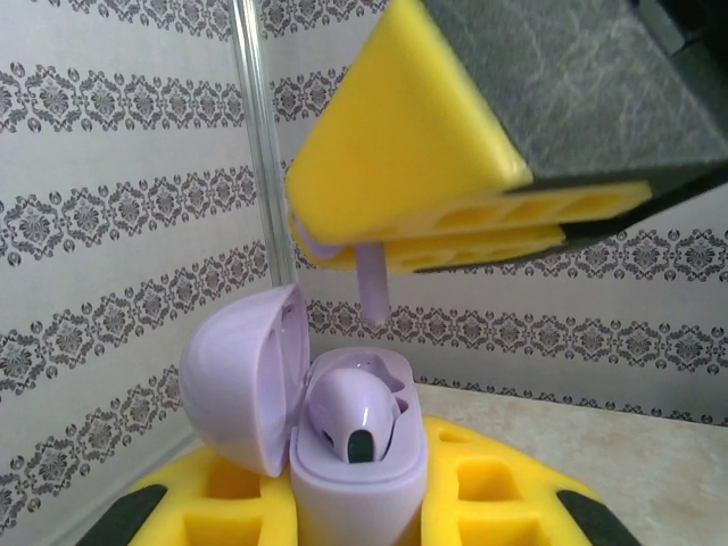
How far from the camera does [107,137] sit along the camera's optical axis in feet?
1.83

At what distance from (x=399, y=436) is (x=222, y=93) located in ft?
2.52

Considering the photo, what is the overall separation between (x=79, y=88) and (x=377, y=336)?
58.2 centimetres

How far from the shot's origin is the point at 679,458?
51.2 cm

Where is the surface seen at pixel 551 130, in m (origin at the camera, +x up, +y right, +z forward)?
(0.021, 0.028, 0.063)

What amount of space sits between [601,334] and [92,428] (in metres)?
0.70

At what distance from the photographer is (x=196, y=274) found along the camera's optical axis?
694mm

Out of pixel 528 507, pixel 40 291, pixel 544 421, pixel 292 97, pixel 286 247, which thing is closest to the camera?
pixel 528 507

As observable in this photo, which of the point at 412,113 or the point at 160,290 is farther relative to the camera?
the point at 160,290

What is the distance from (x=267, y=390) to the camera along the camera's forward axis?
0.07 metres

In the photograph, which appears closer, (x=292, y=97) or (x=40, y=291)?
(x=40, y=291)

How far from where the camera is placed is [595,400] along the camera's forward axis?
68.4 cm

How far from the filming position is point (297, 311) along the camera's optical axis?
89 mm

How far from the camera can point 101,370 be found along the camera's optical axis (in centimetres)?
55.9

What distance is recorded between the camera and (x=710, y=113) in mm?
66

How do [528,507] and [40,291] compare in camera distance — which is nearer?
[528,507]

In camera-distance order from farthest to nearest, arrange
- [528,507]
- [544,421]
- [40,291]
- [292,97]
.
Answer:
[292,97] > [544,421] > [40,291] > [528,507]

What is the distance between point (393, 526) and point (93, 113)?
0.63 m

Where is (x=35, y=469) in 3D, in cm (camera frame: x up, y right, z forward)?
(-21.4, -35.7, 49.2)

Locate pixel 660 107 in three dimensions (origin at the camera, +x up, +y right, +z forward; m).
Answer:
(0.025, 0.044, 0.065)

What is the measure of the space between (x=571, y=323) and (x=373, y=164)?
2.237 feet

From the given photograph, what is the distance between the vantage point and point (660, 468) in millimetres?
502

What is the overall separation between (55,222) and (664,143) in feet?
1.93
